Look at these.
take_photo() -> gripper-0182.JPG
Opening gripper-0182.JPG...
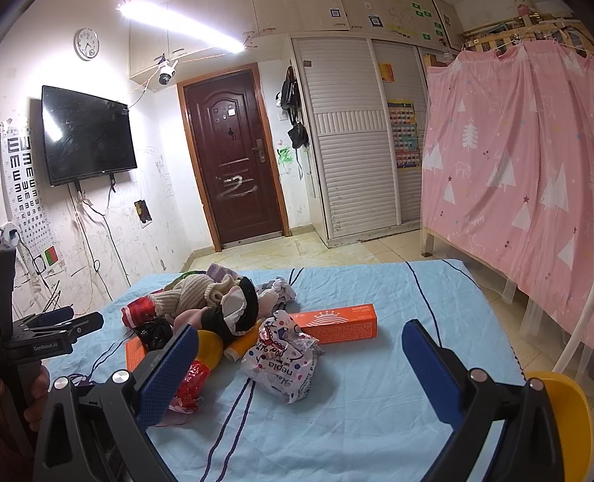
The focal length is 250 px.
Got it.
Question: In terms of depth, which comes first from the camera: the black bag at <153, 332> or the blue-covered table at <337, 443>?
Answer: blue-covered table

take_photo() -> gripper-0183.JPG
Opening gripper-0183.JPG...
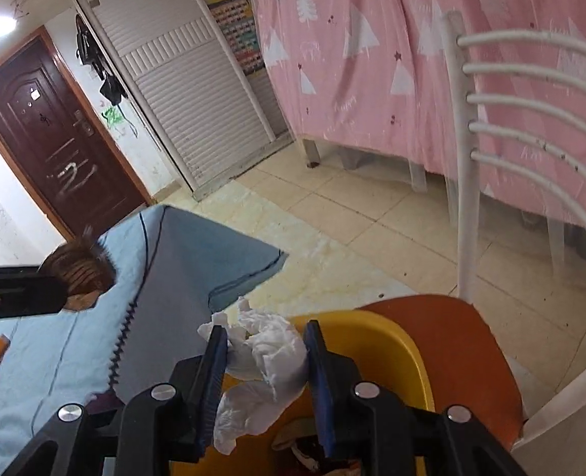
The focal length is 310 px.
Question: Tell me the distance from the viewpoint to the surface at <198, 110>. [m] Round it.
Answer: 2.0

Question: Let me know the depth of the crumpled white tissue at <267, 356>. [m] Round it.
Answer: 0.1

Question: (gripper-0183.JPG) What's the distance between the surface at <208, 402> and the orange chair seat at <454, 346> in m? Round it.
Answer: 0.5

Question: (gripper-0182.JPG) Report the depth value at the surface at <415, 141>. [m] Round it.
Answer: 2.2

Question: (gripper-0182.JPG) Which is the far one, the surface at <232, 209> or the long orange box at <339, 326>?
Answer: surface at <232, 209>

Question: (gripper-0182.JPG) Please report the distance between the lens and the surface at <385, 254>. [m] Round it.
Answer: 2.0

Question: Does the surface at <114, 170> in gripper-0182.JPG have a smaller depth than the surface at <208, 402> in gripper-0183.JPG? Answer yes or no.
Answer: No.

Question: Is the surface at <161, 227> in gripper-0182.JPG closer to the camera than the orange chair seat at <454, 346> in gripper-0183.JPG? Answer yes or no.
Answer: No.

